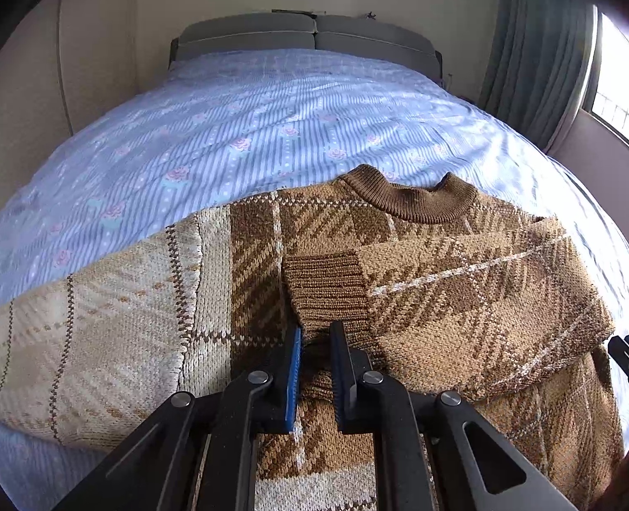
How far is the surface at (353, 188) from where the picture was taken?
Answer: I'd estimate 7.7 inches.
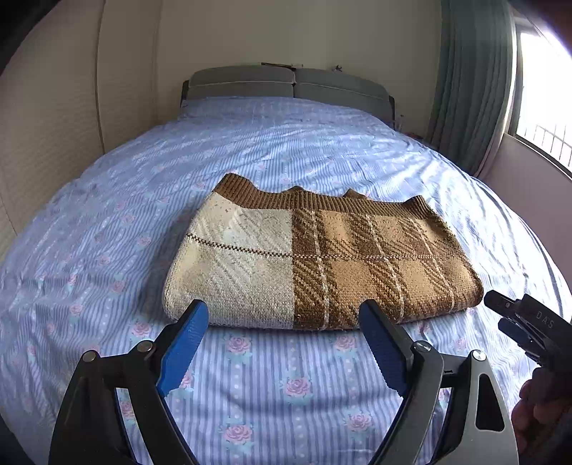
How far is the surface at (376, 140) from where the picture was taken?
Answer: I'd estimate 34.2 inches.
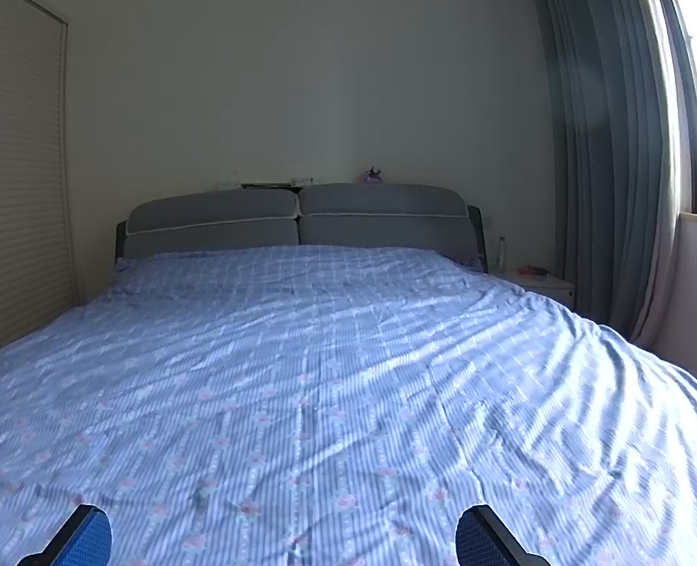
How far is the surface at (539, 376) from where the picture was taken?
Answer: I'd estimate 28.5 inches.
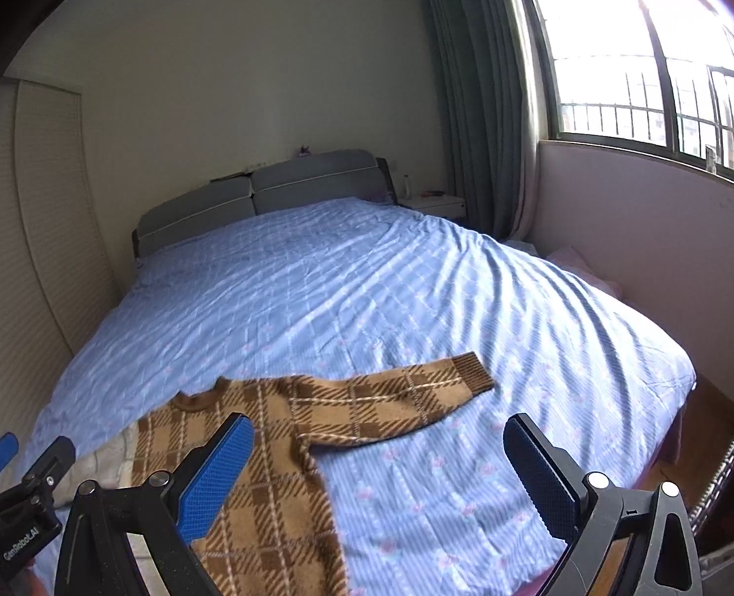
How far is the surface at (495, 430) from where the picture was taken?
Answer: I'd estimate 14.4 inches.
